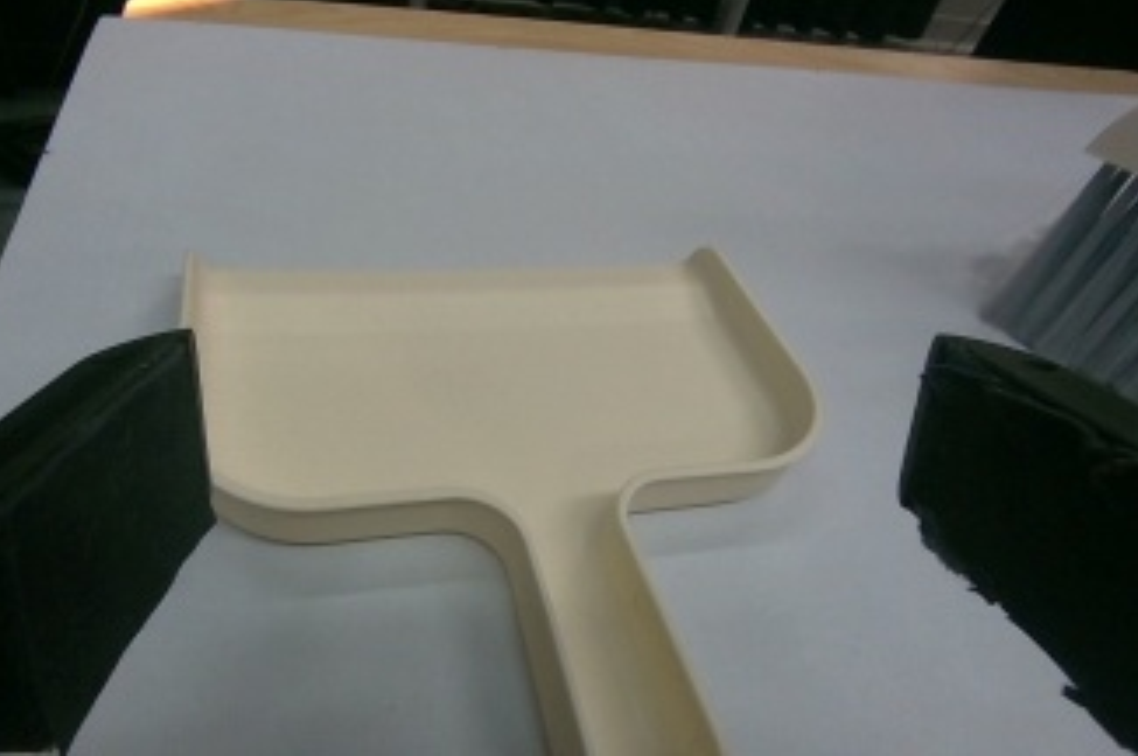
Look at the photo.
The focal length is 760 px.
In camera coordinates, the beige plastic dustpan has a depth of 22 cm.
